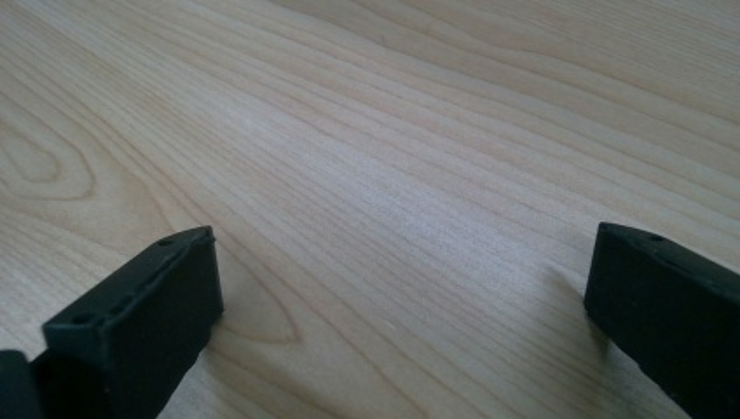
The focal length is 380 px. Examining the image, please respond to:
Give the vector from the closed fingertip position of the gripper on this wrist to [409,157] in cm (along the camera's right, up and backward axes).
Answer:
(0.4, 2.2, -0.6)

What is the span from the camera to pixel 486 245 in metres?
0.10

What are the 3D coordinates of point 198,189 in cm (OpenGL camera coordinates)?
(-5.1, 0.6, -11.2)

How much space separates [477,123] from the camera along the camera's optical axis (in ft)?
0.41

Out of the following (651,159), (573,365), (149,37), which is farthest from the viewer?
(149,37)

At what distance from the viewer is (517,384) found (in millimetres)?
89

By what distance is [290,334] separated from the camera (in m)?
0.09

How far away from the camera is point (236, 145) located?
4.70 inches

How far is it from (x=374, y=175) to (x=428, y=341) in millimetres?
50

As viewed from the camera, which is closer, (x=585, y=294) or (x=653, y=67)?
(x=585, y=294)

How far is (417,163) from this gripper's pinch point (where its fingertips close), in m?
0.02

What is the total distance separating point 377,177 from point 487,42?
0.07 m

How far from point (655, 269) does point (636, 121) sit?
8.1 cm

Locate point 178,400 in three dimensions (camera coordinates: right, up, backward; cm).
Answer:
(-4.4, -4.4, -8.7)

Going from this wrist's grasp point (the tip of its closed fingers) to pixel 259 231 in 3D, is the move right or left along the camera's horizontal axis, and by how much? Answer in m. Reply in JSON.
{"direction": "left", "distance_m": 0.040}

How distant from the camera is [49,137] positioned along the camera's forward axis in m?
0.12

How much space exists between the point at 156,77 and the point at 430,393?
13.4 cm

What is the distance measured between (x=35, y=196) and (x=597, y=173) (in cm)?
16.8

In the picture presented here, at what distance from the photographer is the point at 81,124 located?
12.3 cm

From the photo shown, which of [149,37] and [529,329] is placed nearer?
[529,329]

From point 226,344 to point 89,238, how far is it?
0.166 feet

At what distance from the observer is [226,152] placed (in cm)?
11.8

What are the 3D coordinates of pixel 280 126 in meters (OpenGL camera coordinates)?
(-0.029, 0.027, -0.123)

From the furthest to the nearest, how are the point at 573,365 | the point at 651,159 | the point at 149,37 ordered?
1. the point at 149,37
2. the point at 651,159
3. the point at 573,365

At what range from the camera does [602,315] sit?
0.269 feet

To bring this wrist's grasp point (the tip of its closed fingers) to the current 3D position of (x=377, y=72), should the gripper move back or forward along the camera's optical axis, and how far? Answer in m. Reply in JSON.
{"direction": "forward", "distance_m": 0.022}

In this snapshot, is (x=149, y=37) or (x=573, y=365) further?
(x=149, y=37)
